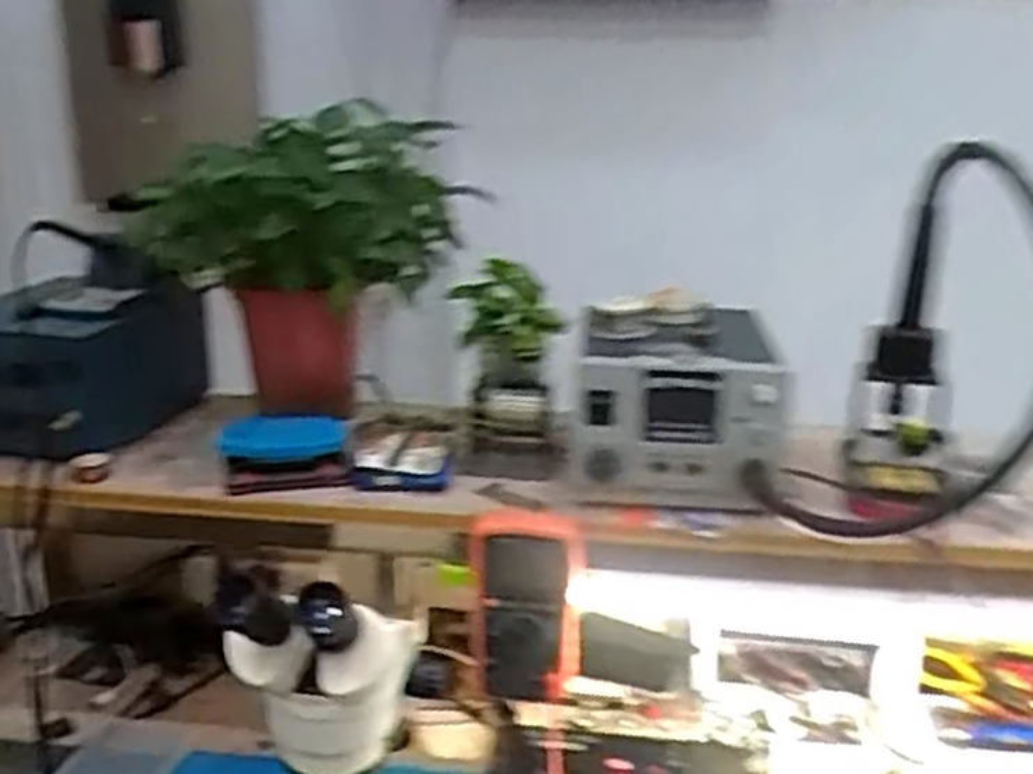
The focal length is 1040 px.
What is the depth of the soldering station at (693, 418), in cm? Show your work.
Opposite edges: (573, 406), (789, 405)
Physical size ≈ 20.7 cm
Size in pixels = sqrt((789 - 573)^2 + (406 - 405)^2) = 216 px
Depth = focal length * physical size / size in pixels = 1040 * 20.7 / 216 = 99.7 cm
